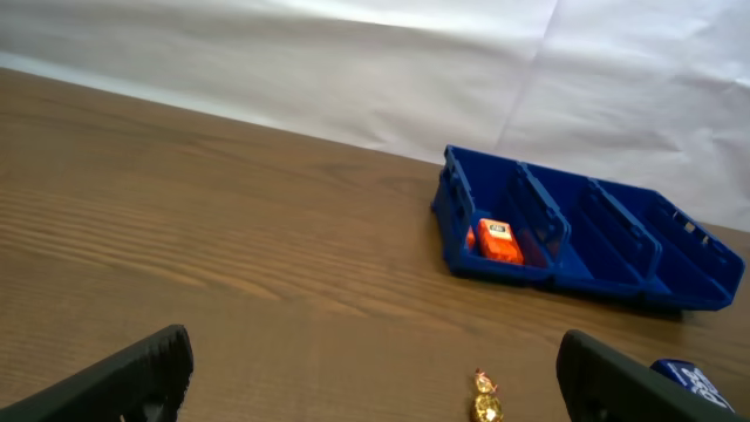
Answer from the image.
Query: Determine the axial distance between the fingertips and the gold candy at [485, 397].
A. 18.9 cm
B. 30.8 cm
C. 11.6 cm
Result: C
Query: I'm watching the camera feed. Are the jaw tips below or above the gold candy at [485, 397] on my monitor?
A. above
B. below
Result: A
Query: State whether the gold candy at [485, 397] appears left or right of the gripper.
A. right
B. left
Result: A
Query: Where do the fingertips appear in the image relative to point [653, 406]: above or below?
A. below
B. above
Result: B
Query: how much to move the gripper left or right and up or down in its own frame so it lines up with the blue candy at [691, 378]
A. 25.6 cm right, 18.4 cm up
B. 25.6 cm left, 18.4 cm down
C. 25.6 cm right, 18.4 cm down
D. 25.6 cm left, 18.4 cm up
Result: C
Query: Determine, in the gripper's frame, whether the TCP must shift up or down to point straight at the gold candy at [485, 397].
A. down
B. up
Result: A
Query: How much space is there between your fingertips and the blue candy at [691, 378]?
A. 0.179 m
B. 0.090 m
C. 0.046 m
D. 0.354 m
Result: D
